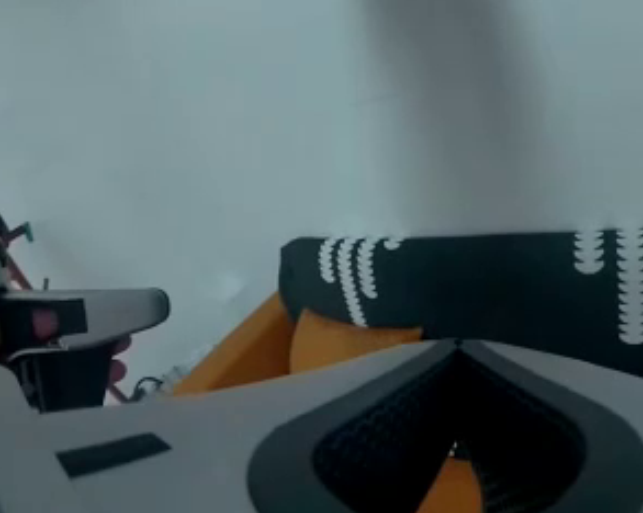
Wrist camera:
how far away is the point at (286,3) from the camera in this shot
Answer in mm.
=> It's roughly 528 millimeters from the lens.
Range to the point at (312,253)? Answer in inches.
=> Close to 34.0 inches.
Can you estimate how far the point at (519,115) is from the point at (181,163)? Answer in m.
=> Around 1.157 meters, point to point.
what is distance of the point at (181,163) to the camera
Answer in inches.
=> That's 47.9 inches.
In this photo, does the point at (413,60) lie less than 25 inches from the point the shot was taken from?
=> yes
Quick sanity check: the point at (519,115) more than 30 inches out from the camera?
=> no
